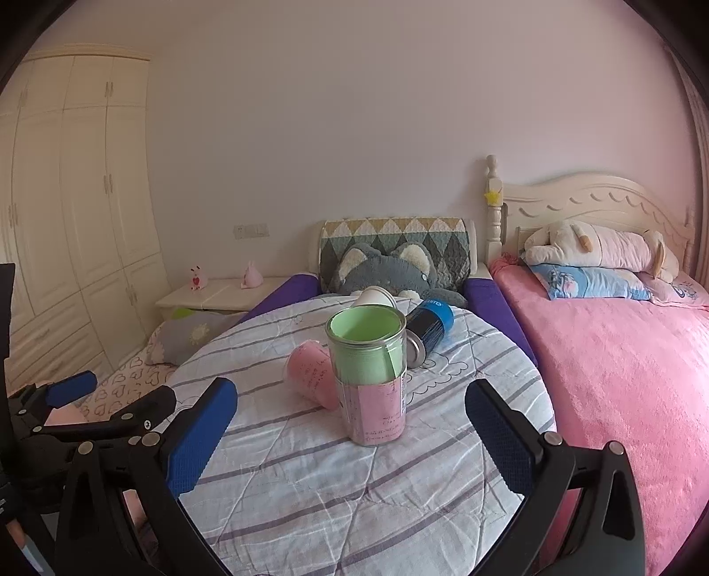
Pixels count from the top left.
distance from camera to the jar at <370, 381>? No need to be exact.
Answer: That's 22 centimeters.
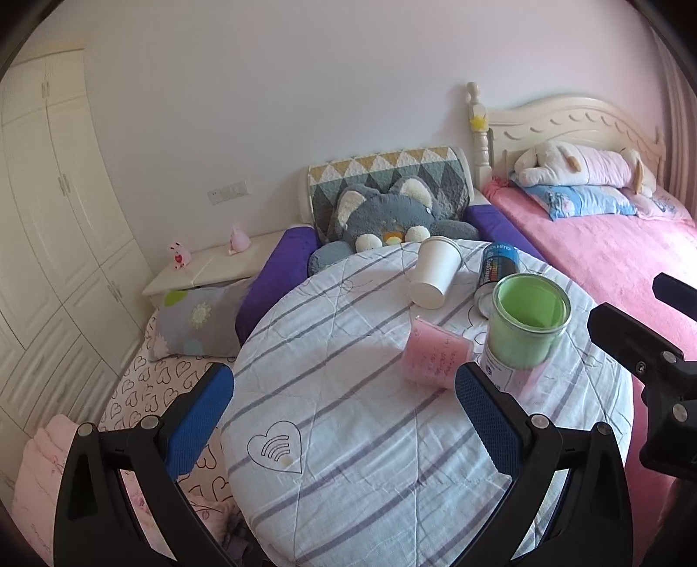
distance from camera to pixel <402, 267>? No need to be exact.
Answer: That's 46 centimeters.
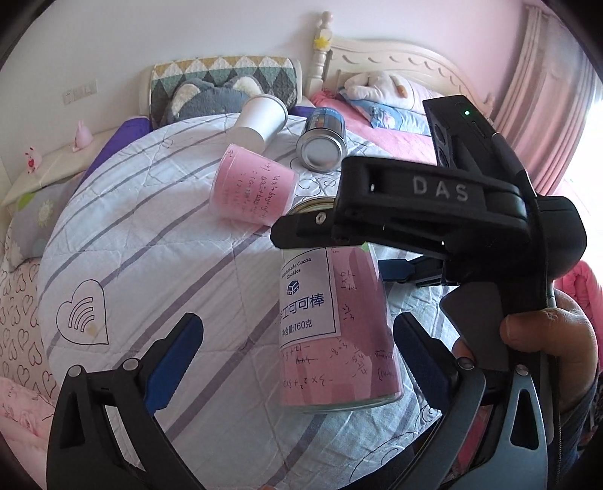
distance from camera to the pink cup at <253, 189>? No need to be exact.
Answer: That's 18 centimeters.
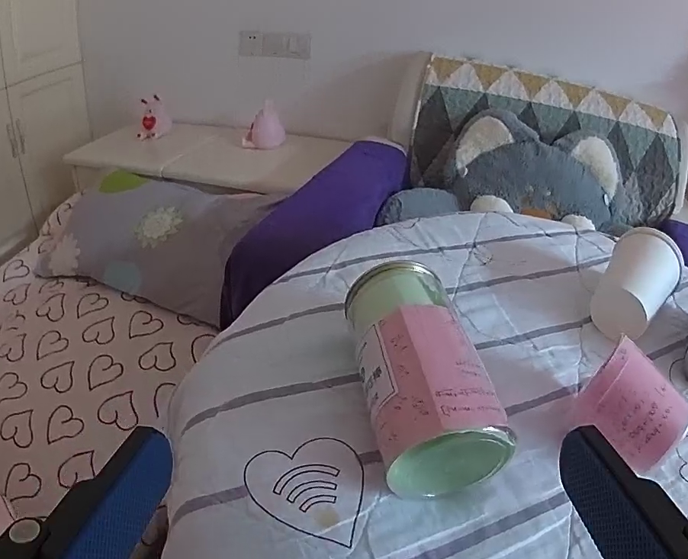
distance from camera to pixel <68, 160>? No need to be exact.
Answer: That's 136 centimeters.
